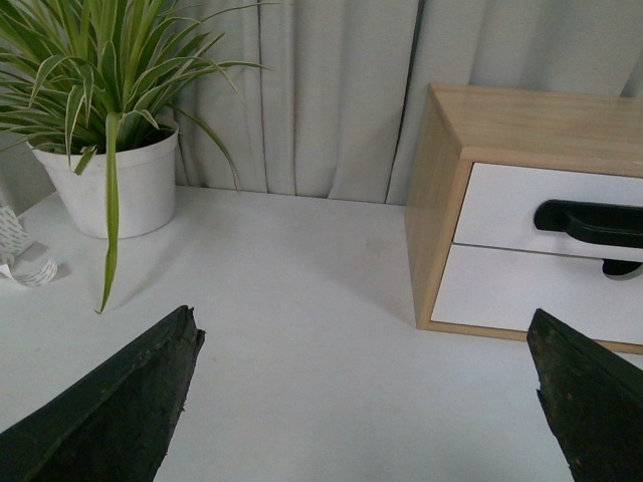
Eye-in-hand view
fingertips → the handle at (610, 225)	324 mm.
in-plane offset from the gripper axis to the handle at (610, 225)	Right 229 mm; down 79 mm.
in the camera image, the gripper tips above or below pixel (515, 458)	Above.
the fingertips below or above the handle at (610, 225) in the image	Below.
